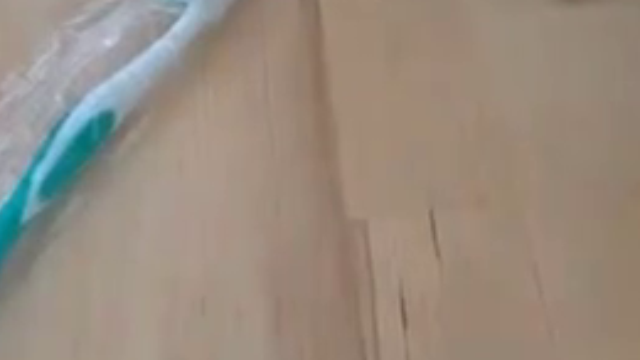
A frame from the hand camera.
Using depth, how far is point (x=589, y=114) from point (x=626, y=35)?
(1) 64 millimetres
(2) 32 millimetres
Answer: 2
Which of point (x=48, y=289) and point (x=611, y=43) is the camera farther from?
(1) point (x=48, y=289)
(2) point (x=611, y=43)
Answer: 2
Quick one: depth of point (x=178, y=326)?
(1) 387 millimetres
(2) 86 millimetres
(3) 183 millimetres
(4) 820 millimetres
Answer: 3
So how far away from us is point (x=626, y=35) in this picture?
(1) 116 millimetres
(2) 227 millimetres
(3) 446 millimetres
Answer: 2
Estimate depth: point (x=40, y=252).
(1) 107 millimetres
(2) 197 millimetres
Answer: 2
